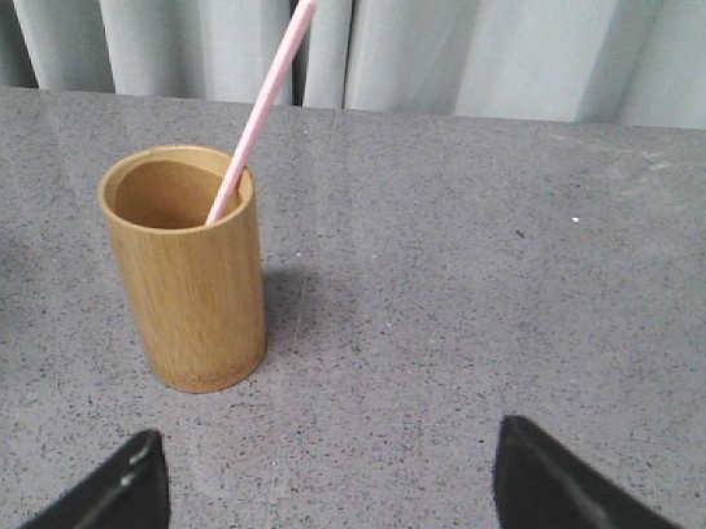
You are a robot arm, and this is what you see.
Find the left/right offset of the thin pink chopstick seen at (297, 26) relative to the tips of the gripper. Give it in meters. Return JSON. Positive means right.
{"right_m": -0.019}
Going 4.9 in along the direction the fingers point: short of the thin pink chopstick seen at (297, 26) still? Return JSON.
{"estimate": true}
